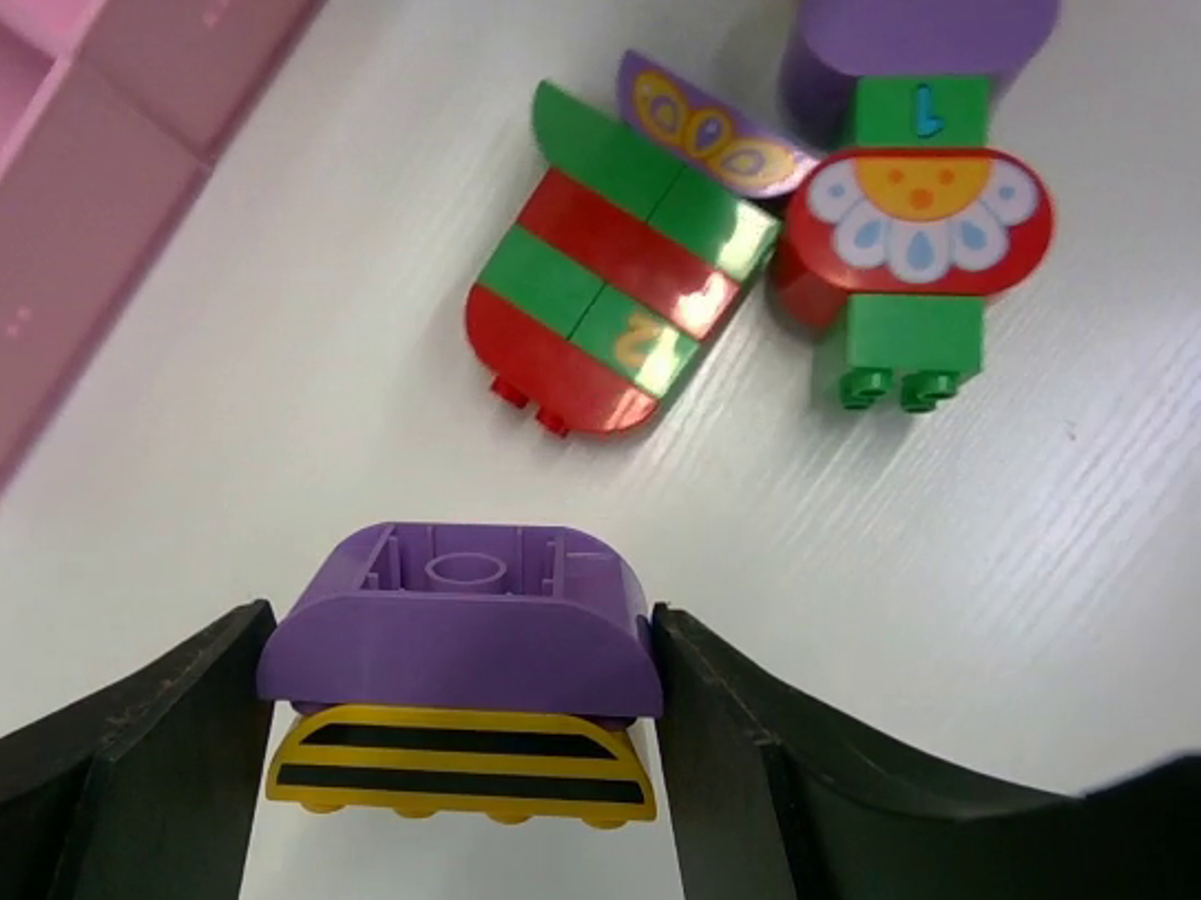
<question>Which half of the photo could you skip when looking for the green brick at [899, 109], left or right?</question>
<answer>left</answer>
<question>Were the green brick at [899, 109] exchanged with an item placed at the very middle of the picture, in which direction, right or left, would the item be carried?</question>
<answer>right</answer>
